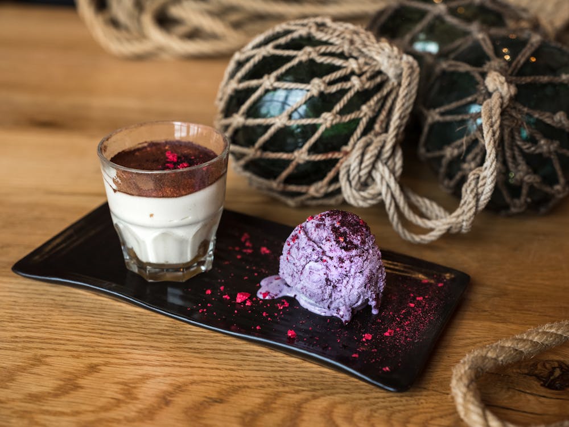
Question: Give your best guess for how wide the glass tumbler is. Give it in mm. Leave out the unit.
Answer: 71

Question: Give your best guess for how wide the purple ice cream scoop is. Give it in mm. Leave out the unit.
Answer: 65

Question: Find the depth of the rope net at <358, 146>. Give it in mm. Leave out the unit.
Answer: 638

Question: I'm curious how long the rope net at <358, 146> is. Give it in mm. Leave out the unit.
Answer: 193

